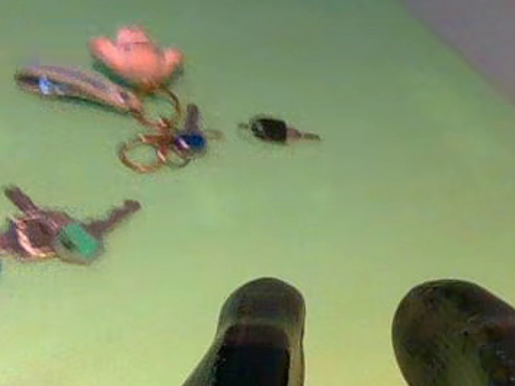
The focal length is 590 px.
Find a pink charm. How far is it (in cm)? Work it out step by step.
Pixel: (133, 56)
Endpoints: (105, 37), (170, 75)
Size in the image = √((170 − 105)² + (75 − 37)²) = 75 px
True size ≈ 4.0 cm
Depth = focal length × true size / size in the image = 590 × 4.0 / 75 = 31.5 cm
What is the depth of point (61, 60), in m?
0.33
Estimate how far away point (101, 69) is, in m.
0.34
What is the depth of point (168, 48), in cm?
34.0
